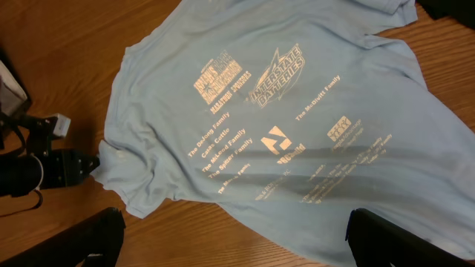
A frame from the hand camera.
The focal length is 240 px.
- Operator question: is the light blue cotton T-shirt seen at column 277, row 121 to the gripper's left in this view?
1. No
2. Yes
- 1.
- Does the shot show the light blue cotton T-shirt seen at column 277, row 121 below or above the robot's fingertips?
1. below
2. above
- 2.
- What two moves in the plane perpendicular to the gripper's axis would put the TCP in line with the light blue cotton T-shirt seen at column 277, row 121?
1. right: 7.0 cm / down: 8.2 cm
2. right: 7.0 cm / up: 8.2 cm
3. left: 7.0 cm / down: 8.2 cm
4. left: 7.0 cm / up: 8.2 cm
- 1.
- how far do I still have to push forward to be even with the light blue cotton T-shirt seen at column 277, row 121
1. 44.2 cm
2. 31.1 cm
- 2.
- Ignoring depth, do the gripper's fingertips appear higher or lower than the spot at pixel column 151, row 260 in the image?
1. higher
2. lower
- 1.
